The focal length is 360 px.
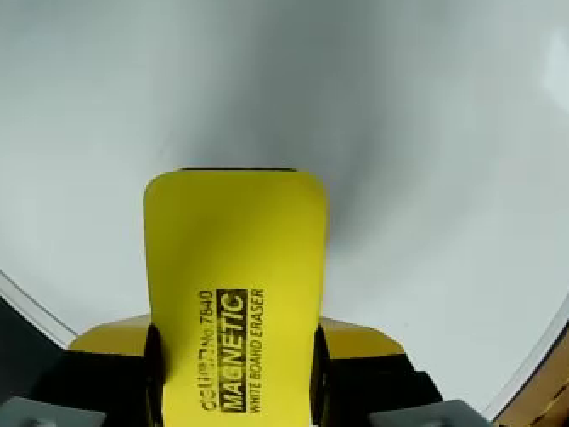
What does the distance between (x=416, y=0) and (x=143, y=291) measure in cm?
20.2

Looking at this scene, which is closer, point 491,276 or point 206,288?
point 206,288

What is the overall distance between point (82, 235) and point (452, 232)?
0.190 m

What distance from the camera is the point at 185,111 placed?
0.510ft

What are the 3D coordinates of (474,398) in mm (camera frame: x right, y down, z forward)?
(128, 125, 190)

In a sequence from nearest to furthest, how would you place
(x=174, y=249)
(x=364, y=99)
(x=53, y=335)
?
(x=174, y=249)
(x=364, y=99)
(x=53, y=335)

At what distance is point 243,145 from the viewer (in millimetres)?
159

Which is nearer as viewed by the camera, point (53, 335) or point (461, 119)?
point (461, 119)

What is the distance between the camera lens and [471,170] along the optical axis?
0.163 m

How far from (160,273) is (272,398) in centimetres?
4.8

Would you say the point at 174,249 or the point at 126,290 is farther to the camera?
the point at 126,290

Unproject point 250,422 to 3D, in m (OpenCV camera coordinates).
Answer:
(-0.008, 0.063, 0.094)

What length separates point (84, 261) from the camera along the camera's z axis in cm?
16.9

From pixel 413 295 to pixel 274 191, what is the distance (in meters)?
0.121

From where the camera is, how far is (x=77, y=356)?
0.074 metres

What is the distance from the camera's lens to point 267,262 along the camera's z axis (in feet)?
0.289

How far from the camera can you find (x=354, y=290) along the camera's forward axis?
0.172 metres

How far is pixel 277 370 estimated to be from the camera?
3.69 inches

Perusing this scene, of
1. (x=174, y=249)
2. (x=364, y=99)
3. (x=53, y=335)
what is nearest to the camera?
(x=174, y=249)

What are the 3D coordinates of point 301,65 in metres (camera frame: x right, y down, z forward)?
(0.009, -0.066, 0.153)

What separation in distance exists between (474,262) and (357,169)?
84mm

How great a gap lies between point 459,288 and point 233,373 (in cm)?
13.5

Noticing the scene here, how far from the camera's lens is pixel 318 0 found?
0.482 feet
